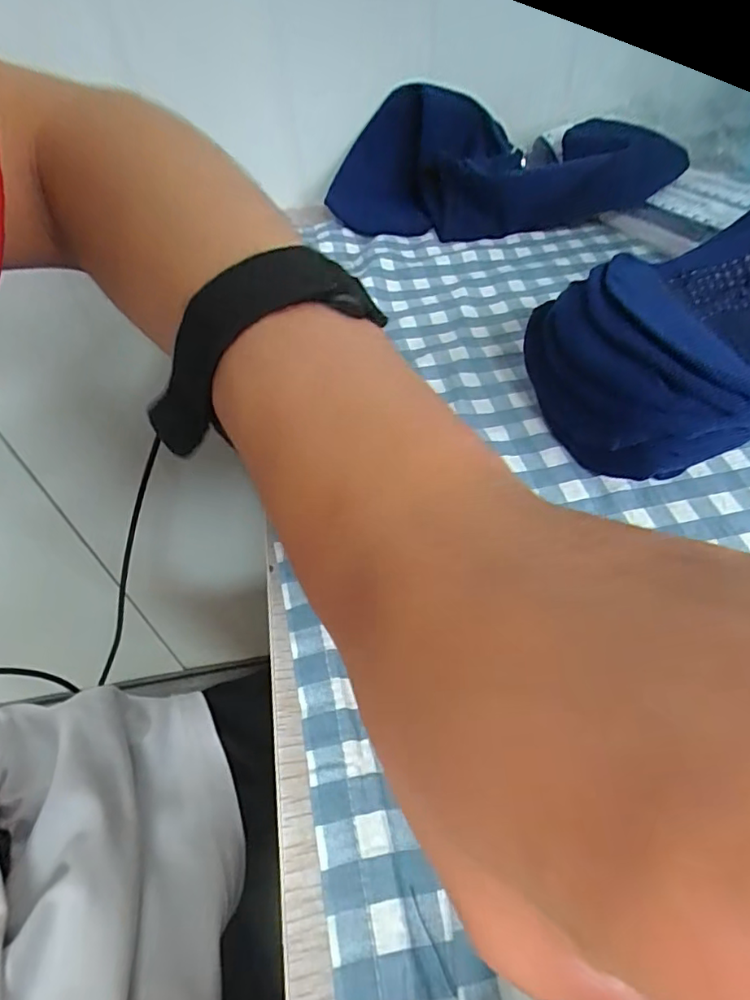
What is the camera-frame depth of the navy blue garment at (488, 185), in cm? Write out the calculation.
Edge pixels: (347, 152), (677, 178)
Physical span parallel to the image plane ≈ 22.8 cm
Span in the image = √((677 − 347)² + (178 − 152)²) = 331 px
Focal length ≈ 540 px
Depth = focal length × physical span ÷ span in the image = 540 × 22.8 ÷ 331 = 37.2 cm
